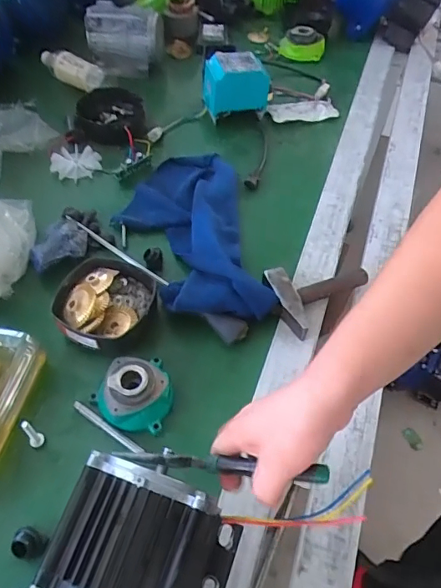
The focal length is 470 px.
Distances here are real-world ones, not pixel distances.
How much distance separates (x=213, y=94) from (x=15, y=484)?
831 mm

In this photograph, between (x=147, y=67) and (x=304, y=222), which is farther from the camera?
(x=147, y=67)

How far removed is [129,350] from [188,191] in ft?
1.08

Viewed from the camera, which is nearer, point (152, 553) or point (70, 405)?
point (152, 553)

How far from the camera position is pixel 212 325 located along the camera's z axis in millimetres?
687

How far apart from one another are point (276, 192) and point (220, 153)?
0.476 ft

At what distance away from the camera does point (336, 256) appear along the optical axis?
0.79 m

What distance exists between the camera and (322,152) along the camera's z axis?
102.4 centimetres

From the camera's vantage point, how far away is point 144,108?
1.04 metres

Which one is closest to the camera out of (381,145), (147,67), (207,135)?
(207,135)

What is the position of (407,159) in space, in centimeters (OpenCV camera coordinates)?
(39.4, -28.3, 98.4)

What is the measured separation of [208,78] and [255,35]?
46.4 cm

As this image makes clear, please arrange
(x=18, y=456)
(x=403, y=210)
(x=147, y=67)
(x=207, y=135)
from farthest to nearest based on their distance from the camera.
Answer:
(x=147, y=67), (x=207, y=135), (x=403, y=210), (x=18, y=456)

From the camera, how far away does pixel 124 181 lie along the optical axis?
3.053ft

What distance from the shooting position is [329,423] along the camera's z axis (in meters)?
0.36

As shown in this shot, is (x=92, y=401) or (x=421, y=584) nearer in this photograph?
(x=92, y=401)

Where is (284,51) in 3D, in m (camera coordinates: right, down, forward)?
(0.176, -0.669, 1.287)

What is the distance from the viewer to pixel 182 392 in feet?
2.10

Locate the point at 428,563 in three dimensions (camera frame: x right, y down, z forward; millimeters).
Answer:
(476, 617, 1069)

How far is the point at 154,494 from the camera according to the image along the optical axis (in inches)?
14.67

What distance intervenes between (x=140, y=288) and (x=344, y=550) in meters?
0.44

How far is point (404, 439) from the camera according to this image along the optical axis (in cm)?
136.5

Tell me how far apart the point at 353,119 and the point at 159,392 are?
2.613ft
